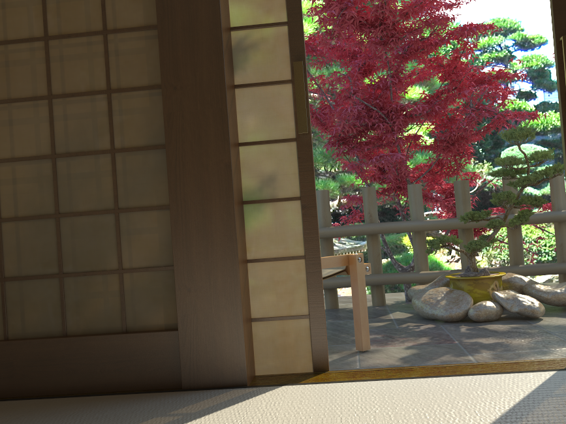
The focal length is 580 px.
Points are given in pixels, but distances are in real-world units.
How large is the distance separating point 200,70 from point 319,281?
3.23ft

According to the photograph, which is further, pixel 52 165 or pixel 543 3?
pixel 543 3

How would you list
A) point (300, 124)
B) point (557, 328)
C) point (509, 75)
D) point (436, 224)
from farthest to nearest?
point (509, 75)
point (436, 224)
point (557, 328)
point (300, 124)

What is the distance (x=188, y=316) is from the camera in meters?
2.28

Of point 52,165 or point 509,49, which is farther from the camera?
point 509,49

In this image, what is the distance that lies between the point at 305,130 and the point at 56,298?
1.25 metres

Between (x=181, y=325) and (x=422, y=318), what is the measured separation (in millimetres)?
2339

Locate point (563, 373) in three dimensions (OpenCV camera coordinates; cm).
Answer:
(101, 58, 205)

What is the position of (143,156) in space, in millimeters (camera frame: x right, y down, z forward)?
(-574, -228, 2416)

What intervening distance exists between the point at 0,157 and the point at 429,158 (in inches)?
160

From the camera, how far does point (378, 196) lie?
5752mm

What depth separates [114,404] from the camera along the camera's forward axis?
2132mm

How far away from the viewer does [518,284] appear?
4286 mm

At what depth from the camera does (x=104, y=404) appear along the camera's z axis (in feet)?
7.03

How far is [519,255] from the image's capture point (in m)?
4.81

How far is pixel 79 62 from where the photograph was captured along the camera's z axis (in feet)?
8.06

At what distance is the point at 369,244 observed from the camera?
4.96 metres

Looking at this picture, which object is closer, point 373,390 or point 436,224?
point 373,390

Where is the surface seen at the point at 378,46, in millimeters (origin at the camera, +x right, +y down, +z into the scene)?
(837, -1442, 5028)

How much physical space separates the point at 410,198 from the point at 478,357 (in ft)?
7.47

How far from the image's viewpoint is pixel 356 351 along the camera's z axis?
321cm

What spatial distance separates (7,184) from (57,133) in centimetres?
30

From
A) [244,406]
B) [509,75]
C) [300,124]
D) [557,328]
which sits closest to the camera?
[244,406]
